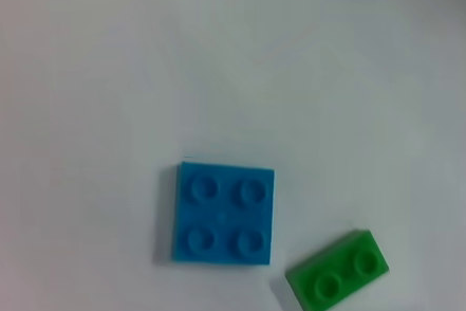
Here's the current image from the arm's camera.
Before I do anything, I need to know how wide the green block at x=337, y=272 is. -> That'd be about 1.7 centimeters.
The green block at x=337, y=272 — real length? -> Roughly 3.2 centimeters at its longest.
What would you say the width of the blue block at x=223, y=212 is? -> Somewhere near 3.2 centimeters.
